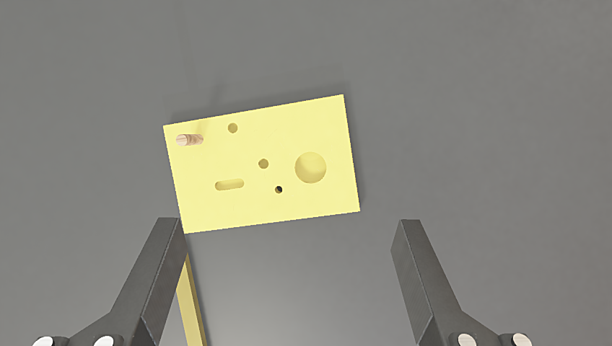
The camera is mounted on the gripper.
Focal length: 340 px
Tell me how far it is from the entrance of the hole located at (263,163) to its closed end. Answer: Approximately 0.005 m.
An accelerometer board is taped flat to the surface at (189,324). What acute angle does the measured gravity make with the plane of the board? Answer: Approximately 90 degrees.
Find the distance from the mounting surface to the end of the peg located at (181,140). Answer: Approximately 0.025 m.
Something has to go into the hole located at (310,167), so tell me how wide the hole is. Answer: Approximately 0.022 m.
